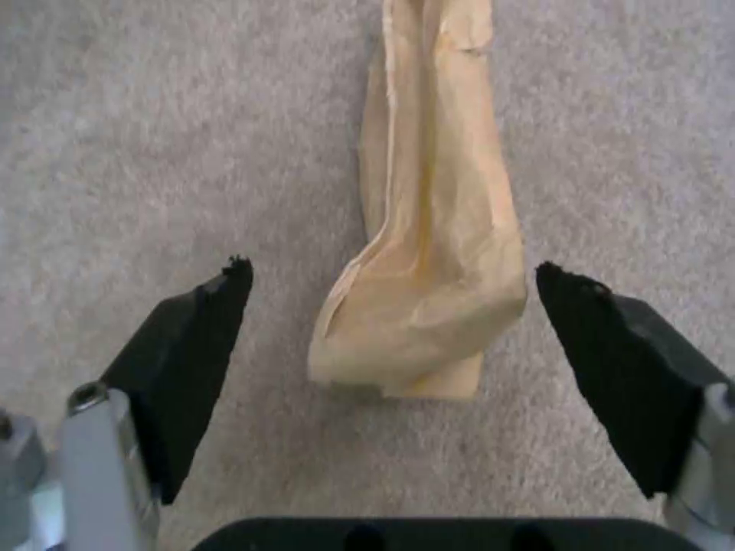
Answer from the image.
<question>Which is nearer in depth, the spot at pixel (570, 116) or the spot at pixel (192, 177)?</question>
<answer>The spot at pixel (192, 177).</answer>
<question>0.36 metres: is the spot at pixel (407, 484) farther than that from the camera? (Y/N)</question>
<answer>N.</answer>
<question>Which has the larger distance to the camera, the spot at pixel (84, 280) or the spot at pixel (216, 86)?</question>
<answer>The spot at pixel (216, 86).</answer>
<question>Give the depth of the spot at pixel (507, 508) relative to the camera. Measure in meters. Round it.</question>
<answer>Approx. 0.17 metres.</answer>
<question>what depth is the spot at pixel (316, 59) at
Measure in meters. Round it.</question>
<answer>Approx. 0.22 metres.</answer>
